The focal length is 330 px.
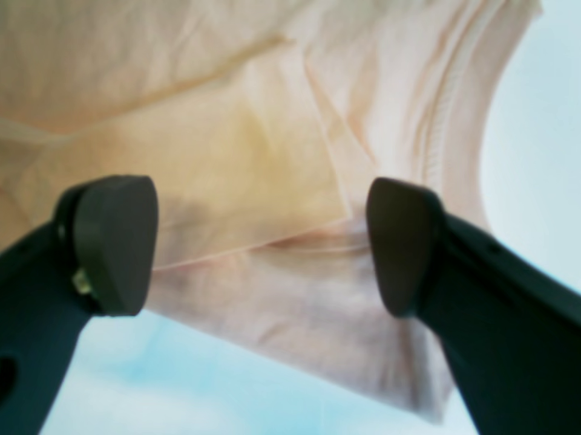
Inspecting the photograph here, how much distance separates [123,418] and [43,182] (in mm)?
140

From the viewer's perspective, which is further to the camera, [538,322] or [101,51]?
[101,51]

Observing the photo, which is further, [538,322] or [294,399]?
[294,399]

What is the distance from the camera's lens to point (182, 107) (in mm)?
187

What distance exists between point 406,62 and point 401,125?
35mm

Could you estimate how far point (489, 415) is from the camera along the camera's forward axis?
68 mm

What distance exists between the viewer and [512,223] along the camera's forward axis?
17.2 centimetres

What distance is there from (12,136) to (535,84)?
0.979 feet

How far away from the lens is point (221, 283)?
0.567 ft

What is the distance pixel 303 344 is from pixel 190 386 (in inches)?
2.43

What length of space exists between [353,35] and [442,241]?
15.6 centimetres

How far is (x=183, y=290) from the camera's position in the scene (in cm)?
17.3

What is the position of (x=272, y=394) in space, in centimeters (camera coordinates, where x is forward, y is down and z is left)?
(16.3, 8.7, 0.9)

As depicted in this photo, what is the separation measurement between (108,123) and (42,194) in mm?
57

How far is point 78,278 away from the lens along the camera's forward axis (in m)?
0.07

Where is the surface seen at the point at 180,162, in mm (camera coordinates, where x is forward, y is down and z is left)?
(182, -31, 62)

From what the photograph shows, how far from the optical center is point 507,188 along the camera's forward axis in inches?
6.87

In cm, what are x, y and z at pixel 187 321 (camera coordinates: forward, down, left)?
(17.0, 5.5, 5.5)

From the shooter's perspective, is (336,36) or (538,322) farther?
(336,36)

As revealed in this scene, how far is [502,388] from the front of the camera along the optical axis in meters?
0.07

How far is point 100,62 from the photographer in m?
0.20
